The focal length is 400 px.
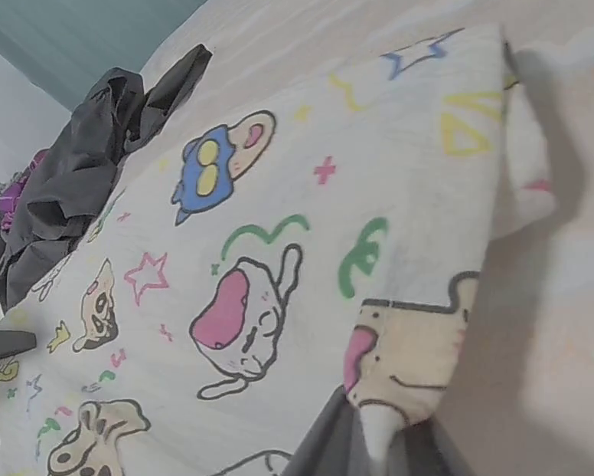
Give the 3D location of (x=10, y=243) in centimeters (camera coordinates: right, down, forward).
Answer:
(-41.1, 1.9, 51.7)

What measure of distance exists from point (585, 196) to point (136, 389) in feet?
0.547

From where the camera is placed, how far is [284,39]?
0.318 meters

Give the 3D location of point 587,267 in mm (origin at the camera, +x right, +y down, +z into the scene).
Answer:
(66, 9, 76)

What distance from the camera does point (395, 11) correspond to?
0.674 feet

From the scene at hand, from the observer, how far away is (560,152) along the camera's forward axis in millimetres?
93

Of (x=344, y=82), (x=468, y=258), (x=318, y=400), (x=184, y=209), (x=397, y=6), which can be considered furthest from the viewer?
(x=397, y=6)

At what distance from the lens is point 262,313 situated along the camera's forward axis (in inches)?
4.54

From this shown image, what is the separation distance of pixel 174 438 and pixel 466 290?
0.106 meters

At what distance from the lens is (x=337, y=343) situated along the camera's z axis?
9.5 cm

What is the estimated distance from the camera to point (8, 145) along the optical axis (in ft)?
7.090

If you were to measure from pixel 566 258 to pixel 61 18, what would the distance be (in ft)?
8.172

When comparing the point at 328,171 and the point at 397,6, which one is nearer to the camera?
the point at 328,171

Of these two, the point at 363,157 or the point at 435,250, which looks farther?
the point at 363,157

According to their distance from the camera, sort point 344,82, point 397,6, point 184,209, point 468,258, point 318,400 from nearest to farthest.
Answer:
point 468,258
point 318,400
point 344,82
point 184,209
point 397,6

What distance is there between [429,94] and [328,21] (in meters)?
0.217

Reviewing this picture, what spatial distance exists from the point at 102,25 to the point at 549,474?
2.347m

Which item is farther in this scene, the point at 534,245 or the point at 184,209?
the point at 184,209

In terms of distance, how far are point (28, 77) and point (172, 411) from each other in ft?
9.563

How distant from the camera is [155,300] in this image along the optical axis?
0.515ft

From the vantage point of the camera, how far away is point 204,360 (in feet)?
0.424

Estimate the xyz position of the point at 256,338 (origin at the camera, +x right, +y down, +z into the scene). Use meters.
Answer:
(-0.012, 0.029, 0.115)

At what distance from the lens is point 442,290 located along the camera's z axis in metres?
0.075
